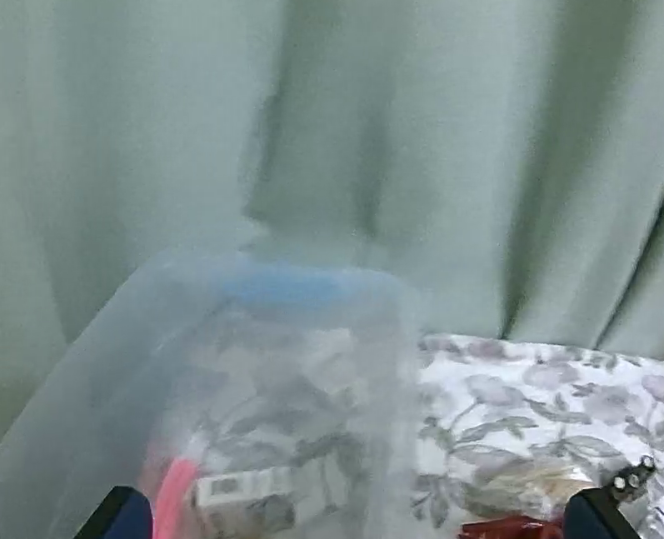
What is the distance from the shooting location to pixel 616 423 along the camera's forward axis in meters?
0.446

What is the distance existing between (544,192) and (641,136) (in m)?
0.115

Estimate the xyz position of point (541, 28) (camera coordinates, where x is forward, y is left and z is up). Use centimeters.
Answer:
(38.8, -17.7, 21.8)

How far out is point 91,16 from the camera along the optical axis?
0.334 meters

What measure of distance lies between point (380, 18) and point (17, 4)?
273 millimetres

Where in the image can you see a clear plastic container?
[23,443]

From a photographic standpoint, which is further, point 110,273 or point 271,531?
point 110,273

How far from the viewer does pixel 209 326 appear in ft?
1.304

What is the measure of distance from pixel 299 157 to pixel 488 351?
0.286m

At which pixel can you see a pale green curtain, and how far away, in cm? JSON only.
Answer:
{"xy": [273, 27], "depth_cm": 41.9}

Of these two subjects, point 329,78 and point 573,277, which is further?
point 573,277

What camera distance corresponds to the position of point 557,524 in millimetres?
317

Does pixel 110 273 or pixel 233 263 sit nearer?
pixel 233 263

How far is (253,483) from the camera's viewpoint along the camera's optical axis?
34.1cm

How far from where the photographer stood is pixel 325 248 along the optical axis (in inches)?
20.74

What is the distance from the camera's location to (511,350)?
1.745 feet

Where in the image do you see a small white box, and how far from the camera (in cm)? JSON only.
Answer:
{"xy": [240, 493], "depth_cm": 33.2}

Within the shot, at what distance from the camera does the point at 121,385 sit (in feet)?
1.096

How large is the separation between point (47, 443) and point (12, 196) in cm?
16.6

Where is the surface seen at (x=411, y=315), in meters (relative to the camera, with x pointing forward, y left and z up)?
(0.325, -0.051, -0.029)
